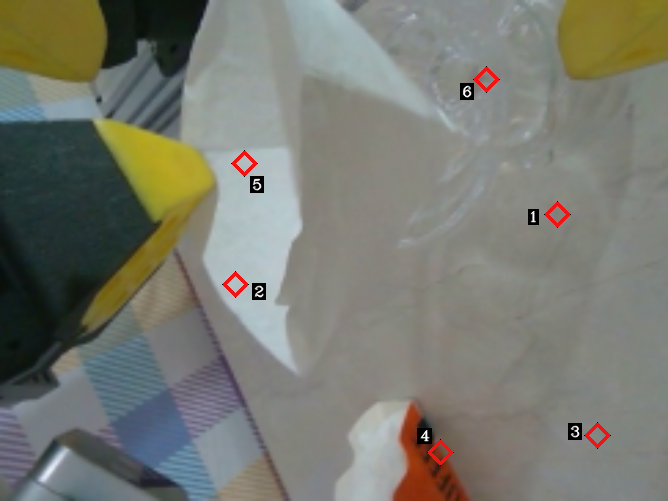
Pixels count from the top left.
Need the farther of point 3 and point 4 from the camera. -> point 4
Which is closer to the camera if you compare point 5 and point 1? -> point 5
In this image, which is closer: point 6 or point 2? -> point 2
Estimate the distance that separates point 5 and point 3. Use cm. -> about 32.2 cm
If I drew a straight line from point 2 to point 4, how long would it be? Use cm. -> about 37.6 cm
